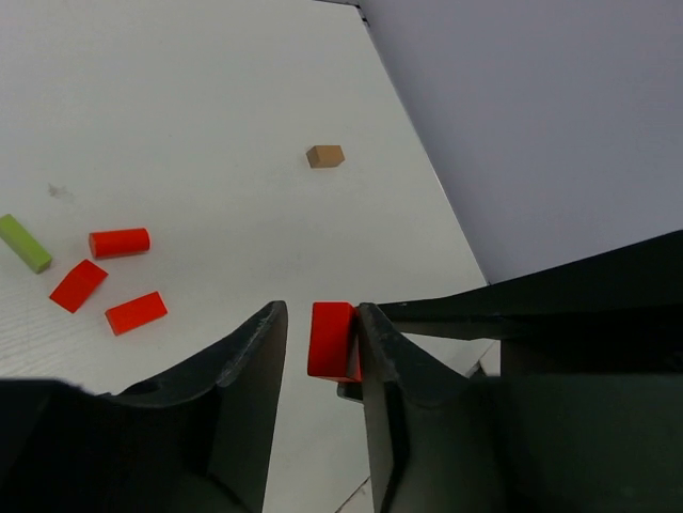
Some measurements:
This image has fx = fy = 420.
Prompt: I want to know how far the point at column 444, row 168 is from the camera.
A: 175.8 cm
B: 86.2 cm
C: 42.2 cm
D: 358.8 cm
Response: B

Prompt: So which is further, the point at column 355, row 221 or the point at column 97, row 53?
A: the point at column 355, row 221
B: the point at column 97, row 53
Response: A

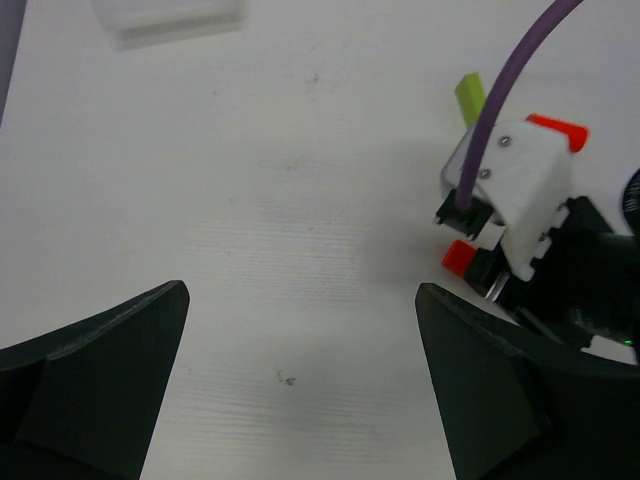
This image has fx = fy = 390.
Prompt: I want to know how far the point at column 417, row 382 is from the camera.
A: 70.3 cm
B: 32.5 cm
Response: B

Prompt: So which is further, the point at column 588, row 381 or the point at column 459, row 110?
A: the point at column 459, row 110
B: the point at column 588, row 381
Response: A

